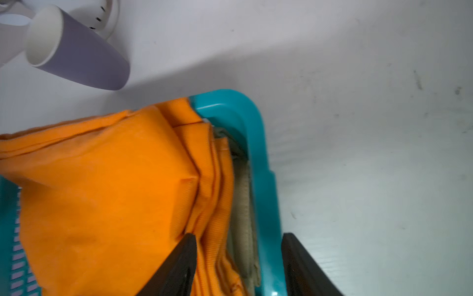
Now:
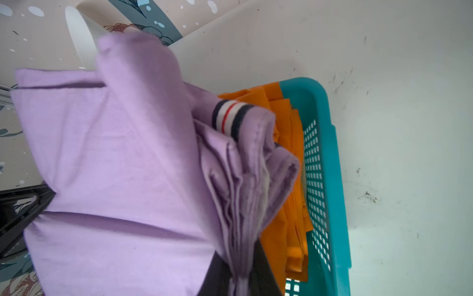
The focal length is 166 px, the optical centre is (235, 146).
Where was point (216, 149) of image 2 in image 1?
moved
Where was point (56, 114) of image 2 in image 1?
out of view
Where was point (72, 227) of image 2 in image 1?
out of view
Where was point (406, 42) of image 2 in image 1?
out of view
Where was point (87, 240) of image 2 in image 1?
out of view
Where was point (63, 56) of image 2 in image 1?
out of view
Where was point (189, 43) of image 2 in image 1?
out of view
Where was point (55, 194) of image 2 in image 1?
out of view
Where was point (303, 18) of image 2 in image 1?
out of view
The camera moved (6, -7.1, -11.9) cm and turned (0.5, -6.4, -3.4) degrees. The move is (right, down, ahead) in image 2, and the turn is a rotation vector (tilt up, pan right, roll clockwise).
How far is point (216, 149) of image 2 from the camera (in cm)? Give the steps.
In image 1: it moved, so can't triangulate
Depth: about 7.8 cm
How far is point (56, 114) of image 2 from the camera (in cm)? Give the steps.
In image 1: out of view, so can't triangulate
Depth: about 12.0 cm
